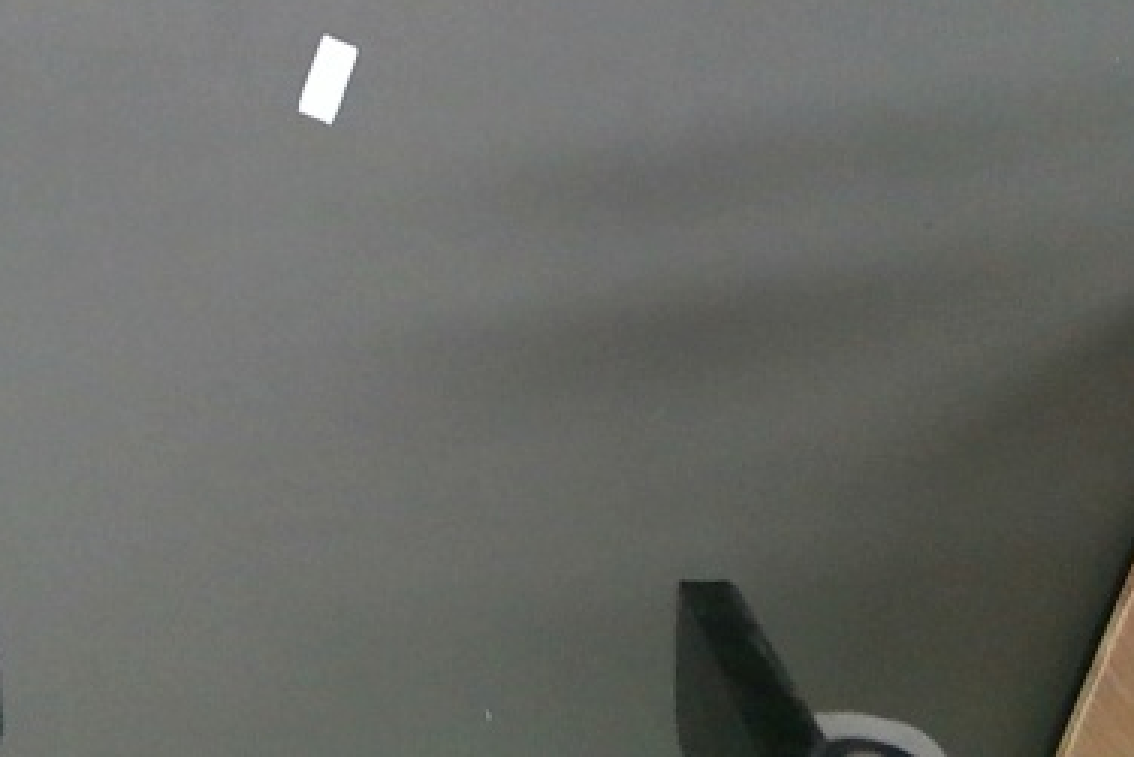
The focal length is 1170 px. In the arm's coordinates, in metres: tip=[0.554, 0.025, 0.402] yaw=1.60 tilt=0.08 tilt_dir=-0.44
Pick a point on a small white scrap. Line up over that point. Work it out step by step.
Small white scrap: pixel (333, 58)
Going straight down, the gripper lands at: (413, 127)
Offset right in the image ≈ -0.036 m
Offset up in the image ≈ 0.032 m
Image right, in the arm's axes = (cos(yaw), sin(yaw)) = (cos(1.60), sin(1.60)) = (-0.029, 1.000)
Image up, in the arm's axes = (-sin(yaw), cos(yaw)) = (-1.000, -0.029)
Move = offset right × image right + offset up × image up = -0.036 × (-0.029, 1.000) + 0.032 × (-1.000, -0.029) = (-0.031, -0.037) m
Goal = tip + move = (0.554, 0.025) + (-0.031, -0.037) = (0.523, -0.012) m
Distance to move = √((-0.031)² + (-0.037)²) = 0.048 m
Lined up already (within 0.02 m)? 0.048 ≥ 0.02, so no
